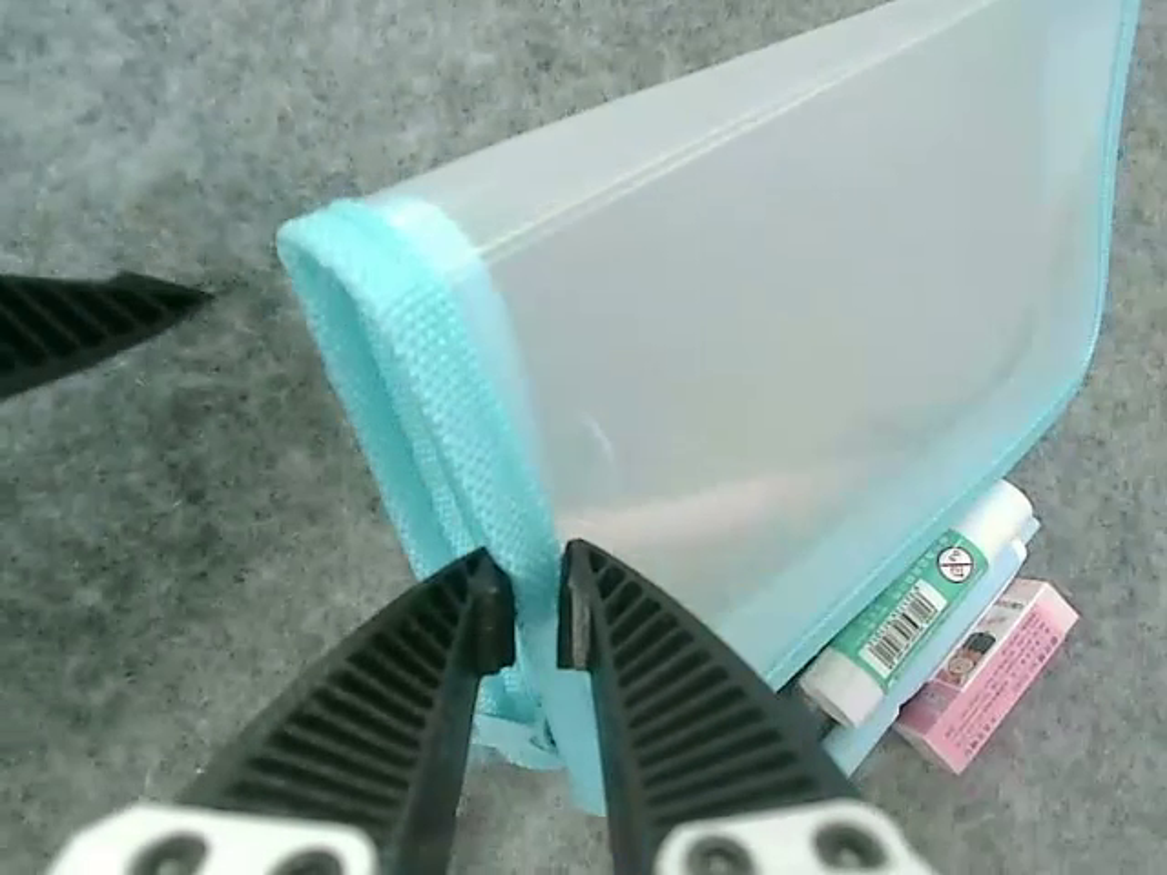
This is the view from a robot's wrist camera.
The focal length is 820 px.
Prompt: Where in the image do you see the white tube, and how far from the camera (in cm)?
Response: (x=914, y=611), 23 centimeters

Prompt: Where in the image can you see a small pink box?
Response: (x=994, y=669)

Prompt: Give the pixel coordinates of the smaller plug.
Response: Can't see any smaller plug.

